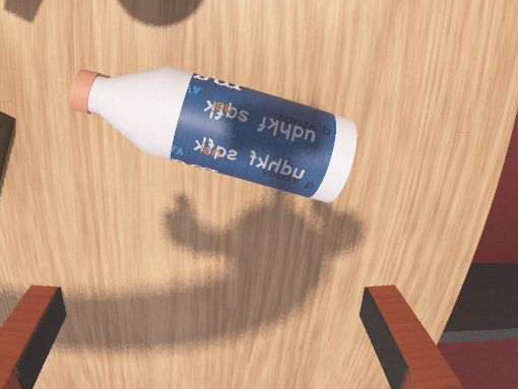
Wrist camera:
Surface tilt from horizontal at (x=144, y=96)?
approximately 38 degrees
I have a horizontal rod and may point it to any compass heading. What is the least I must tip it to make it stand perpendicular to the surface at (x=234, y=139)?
approximately 82 degrees
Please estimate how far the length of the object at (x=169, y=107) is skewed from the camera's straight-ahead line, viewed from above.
approximately 70 degrees
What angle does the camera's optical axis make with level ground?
approximately 64 degrees
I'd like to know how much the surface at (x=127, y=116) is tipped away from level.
approximately 26 degrees
